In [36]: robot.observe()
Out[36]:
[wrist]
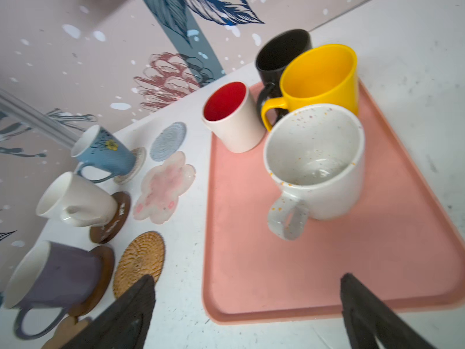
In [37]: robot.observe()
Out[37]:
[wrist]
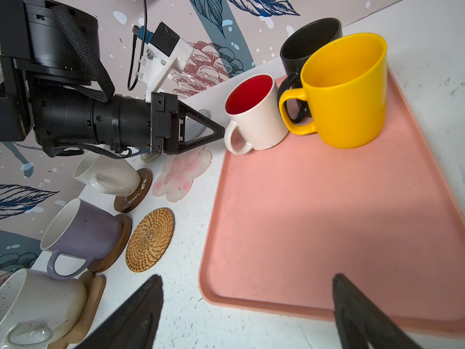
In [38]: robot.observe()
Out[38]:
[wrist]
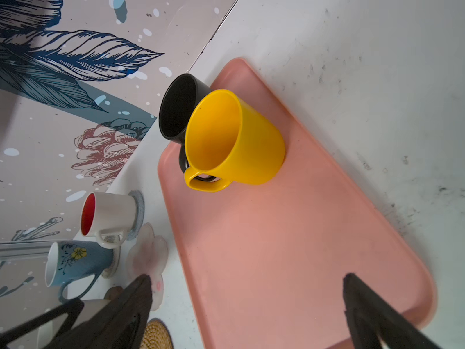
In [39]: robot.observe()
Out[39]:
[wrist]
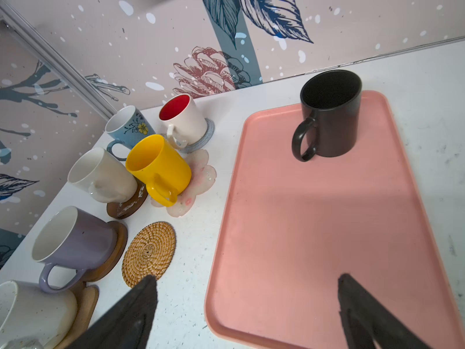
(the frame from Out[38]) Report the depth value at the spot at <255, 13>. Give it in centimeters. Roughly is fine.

33

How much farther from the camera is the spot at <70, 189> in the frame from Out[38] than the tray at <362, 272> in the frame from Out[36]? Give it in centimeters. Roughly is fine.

44

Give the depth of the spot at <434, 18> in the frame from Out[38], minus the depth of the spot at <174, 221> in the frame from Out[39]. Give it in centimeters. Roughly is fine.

-22

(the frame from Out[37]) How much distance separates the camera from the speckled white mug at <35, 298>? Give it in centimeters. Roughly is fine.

30

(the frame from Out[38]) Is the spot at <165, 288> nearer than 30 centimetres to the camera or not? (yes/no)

No

